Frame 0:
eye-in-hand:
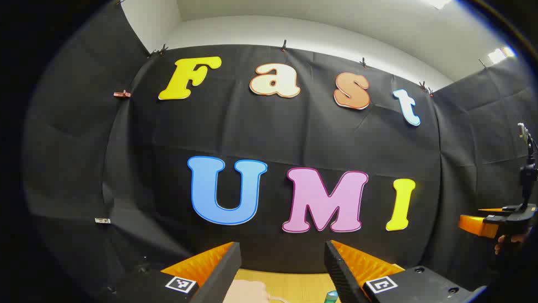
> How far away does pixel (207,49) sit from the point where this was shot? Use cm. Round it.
88
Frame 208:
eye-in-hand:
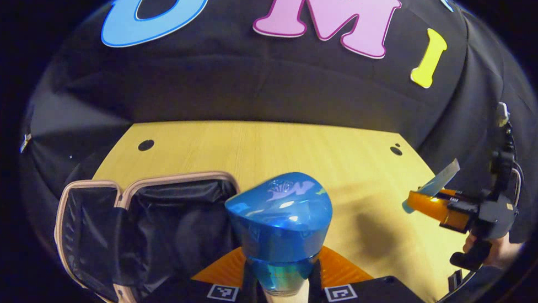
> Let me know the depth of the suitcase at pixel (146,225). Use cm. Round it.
27
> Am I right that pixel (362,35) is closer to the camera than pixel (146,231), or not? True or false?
False.
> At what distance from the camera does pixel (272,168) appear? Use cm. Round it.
44
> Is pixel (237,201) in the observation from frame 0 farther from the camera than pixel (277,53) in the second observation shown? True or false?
True.
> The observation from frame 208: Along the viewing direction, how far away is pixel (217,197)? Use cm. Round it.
34
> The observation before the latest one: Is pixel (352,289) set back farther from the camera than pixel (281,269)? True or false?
False.
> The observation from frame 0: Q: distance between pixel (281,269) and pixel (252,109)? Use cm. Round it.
85
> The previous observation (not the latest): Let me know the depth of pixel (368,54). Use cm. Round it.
171
